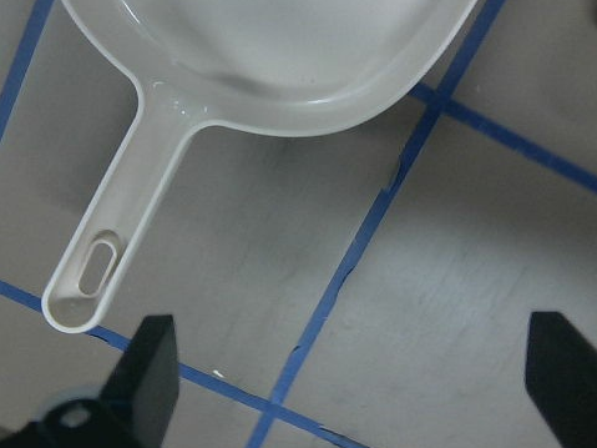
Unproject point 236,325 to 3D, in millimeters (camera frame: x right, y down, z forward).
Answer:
(-42, 67, 387)

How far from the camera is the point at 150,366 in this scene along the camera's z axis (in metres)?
0.119

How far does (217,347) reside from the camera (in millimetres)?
391

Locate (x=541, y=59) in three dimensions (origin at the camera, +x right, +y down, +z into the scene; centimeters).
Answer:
(15.0, -10.2, 35.2)

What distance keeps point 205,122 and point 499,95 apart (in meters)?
0.182

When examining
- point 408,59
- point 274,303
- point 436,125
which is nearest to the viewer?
point 408,59

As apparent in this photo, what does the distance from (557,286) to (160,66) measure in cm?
28.5

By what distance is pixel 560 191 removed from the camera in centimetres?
36.4

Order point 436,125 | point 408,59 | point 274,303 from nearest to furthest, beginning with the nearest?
point 408,59 → point 436,125 → point 274,303

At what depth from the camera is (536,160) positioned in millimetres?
361

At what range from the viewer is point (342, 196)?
1.213 feet

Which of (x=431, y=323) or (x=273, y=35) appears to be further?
(x=431, y=323)

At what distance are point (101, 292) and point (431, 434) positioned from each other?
0.774 ft

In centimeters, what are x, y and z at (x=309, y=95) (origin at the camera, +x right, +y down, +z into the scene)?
(0.7, -7.8, 34.9)

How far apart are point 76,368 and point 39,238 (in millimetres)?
92

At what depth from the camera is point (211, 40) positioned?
343 millimetres

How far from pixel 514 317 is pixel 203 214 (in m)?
0.214

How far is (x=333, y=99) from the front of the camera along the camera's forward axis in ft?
1.146

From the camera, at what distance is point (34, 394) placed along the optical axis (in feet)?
1.320

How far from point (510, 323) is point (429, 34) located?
19.3 cm

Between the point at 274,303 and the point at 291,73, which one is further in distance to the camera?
the point at 274,303

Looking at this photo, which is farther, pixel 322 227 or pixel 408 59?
pixel 322 227

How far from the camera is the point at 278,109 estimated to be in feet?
1.141
